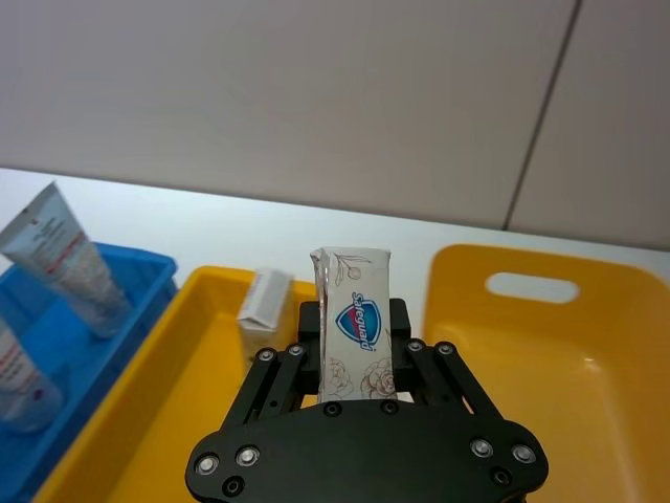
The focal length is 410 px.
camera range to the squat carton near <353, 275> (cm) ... 16
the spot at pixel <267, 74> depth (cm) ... 47
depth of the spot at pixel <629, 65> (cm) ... 39
